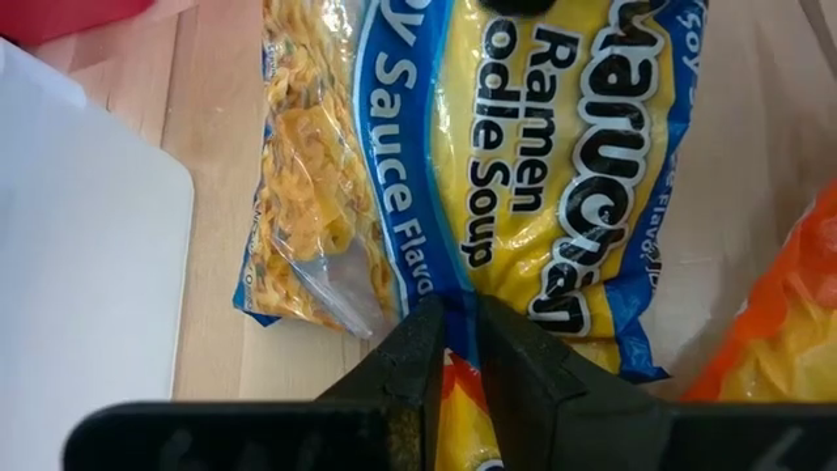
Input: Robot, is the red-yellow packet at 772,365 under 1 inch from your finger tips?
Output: No.
